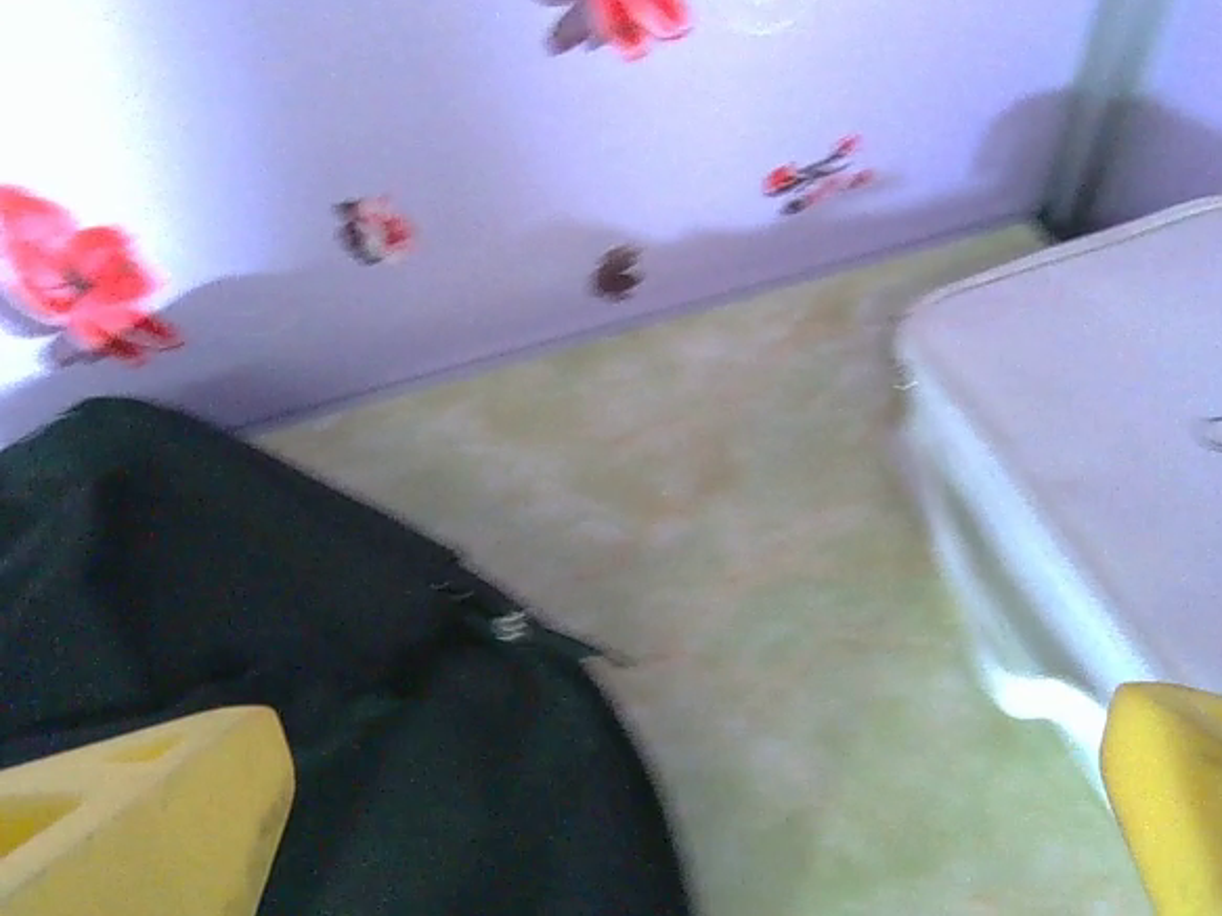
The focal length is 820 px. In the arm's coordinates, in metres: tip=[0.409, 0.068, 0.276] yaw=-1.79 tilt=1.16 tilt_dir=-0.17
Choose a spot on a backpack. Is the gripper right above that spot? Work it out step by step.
Backpack: pixel (252, 625)
Spot straight below the gripper: below the image
Gap right in the image ≈ -0.193 m
Gap up in the image ≈ 0.118 m
Image right, in the arm's axes = (cos(yaw), sin(yaw)) = (cos(-1.79), sin(-1.79)) = (-0.217, -0.976)
Image up, in the arm's axes = (-sin(yaw), cos(yaw)) = (0.976, -0.217)
Move = gap right × image right + gap up × image up = -0.193 × (-0.217, -0.976) + 0.118 × (0.976, -0.217) = (0.157, 0.163) m
Target = tip + move = (0.409, 0.068) + (0.157, 0.163) = (0.566, 0.231) m
Length of the move = √(0.157² + 0.163²) = 0.226 m
Lined up (within 0.02 m)? 0.226 ≥ 0.02, so no
